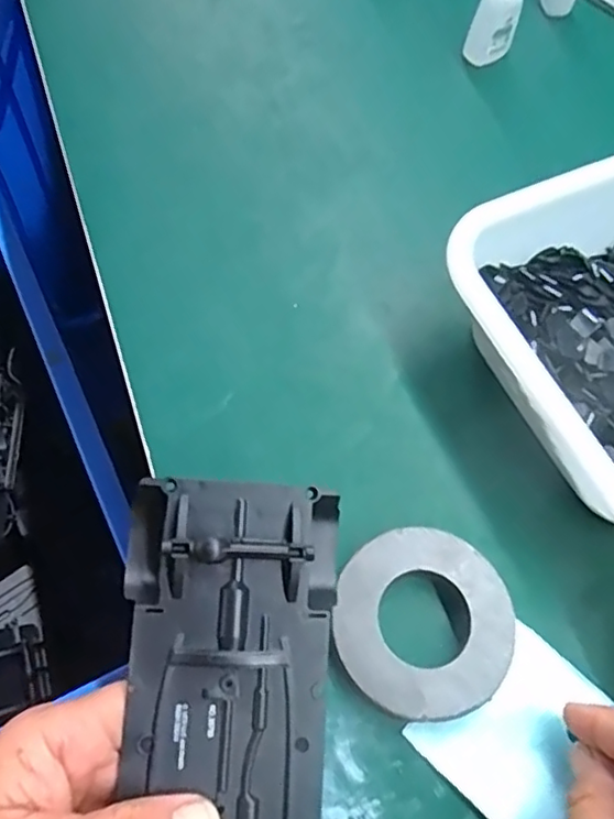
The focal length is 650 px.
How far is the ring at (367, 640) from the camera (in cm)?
28.1
